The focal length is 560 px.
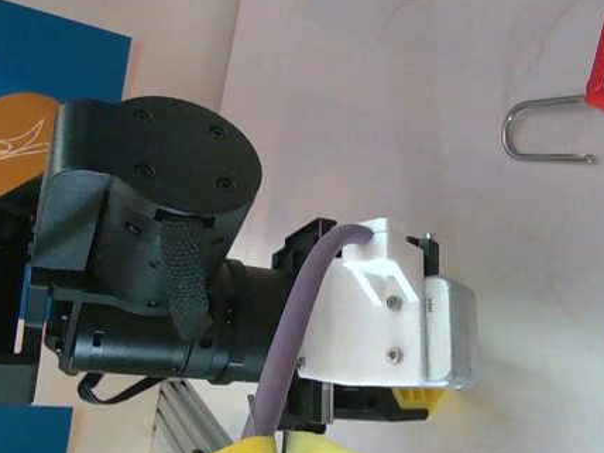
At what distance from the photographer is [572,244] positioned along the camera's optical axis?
0.853ft

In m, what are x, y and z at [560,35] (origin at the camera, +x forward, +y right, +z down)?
(0.288, 0.129, -0.095)

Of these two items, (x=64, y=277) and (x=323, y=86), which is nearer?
(x=64, y=277)

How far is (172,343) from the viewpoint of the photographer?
22.9 centimetres

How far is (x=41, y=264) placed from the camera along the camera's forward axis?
0.190 m

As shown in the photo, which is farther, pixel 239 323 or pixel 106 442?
pixel 106 442

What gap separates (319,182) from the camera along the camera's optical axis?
19.23 inches

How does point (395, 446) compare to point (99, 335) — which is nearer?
point (99, 335)

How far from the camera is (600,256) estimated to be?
24.6 cm

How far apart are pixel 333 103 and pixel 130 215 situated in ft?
1.130

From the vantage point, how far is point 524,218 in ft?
0.943

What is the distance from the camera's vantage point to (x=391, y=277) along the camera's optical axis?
20.7cm

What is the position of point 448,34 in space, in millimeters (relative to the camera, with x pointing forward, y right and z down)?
(368, 93, -122)

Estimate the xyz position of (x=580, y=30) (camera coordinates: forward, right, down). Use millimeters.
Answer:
(279, 134, -94)

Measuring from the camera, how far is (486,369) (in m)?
0.289

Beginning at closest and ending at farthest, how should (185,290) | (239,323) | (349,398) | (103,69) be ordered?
1. (185,290)
2. (239,323)
3. (349,398)
4. (103,69)

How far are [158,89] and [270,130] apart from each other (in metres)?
0.270

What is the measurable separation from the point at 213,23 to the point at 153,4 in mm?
89

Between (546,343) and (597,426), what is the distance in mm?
43

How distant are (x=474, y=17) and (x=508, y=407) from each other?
0.228m

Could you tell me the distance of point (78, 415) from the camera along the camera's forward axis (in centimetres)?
78.0

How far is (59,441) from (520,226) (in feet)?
2.423

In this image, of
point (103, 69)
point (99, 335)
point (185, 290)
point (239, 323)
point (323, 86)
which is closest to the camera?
point (185, 290)
